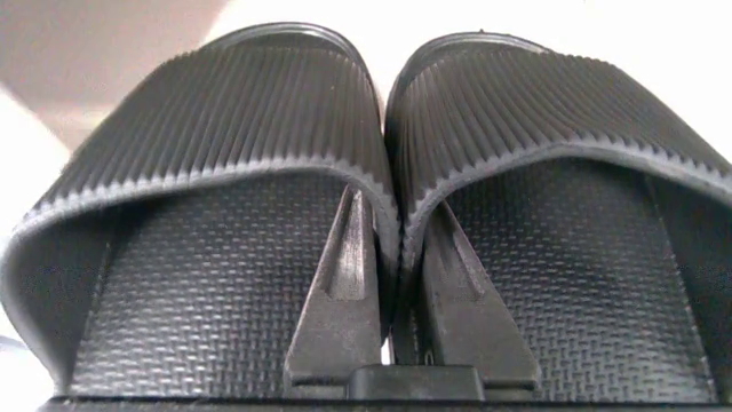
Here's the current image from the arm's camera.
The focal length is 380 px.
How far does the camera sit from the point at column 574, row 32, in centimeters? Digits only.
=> 29.1
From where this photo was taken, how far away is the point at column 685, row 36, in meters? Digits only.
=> 0.288
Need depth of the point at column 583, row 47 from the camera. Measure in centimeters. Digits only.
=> 30.0
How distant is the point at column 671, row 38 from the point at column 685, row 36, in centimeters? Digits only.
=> 0.9
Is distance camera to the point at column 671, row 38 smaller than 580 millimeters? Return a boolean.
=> true
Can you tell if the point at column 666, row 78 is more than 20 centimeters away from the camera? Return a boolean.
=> true
